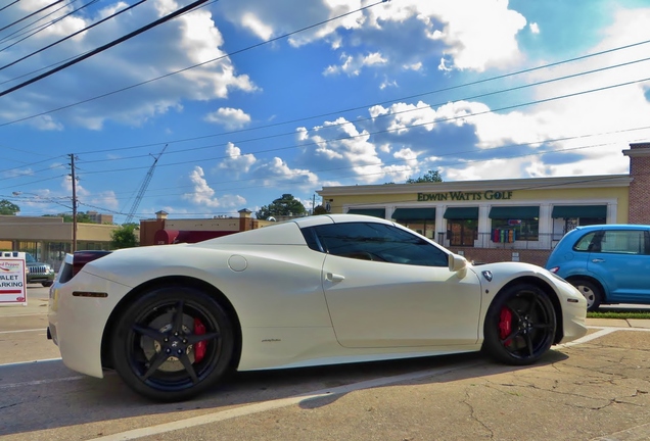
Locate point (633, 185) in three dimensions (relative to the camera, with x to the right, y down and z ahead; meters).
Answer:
(18.25, -2.09, 28.31)

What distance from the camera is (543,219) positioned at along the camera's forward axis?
3105 cm

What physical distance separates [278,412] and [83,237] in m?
58.3

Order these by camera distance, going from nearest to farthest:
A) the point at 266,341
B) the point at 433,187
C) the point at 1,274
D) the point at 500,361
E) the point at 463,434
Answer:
1. the point at 463,434
2. the point at 266,341
3. the point at 500,361
4. the point at 1,274
5. the point at 433,187

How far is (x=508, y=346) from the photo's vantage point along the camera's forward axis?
430 cm

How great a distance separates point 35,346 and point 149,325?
3376mm

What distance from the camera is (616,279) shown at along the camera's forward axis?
8328 mm

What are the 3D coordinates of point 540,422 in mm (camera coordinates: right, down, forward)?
(1349, 1265, 2996)

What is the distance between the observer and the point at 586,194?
97.9 ft

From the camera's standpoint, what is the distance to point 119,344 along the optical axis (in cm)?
325

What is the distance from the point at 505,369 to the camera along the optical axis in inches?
165

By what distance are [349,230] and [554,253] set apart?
6250mm

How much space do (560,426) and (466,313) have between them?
130 cm

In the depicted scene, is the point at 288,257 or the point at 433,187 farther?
the point at 433,187

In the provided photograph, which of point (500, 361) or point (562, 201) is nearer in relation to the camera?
point (500, 361)

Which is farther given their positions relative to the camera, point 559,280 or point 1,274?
point 1,274

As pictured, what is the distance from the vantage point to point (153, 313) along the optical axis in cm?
339

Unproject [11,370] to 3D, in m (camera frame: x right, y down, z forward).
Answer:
(-2.91, 1.39, 4.44)

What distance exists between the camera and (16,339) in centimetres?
630

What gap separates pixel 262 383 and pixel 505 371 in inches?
81.8

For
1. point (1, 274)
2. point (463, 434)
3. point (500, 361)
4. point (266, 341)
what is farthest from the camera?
point (1, 274)

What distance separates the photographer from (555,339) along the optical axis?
450 centimetres

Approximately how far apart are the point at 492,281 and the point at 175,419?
2830 mm
